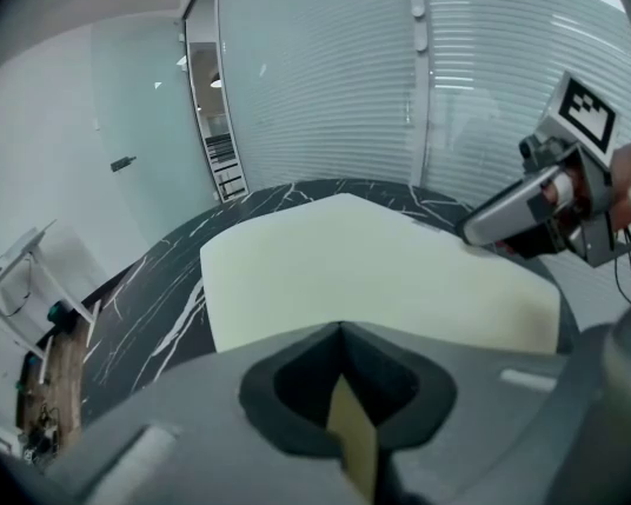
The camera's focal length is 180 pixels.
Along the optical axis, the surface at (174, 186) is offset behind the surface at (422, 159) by 102.1 cm.
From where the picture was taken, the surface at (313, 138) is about 61.3 cm away.
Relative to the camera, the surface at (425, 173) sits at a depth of 42.1 cm.
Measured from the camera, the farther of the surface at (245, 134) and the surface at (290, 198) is the surface at (245, 134).
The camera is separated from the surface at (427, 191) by 41.1 cm.
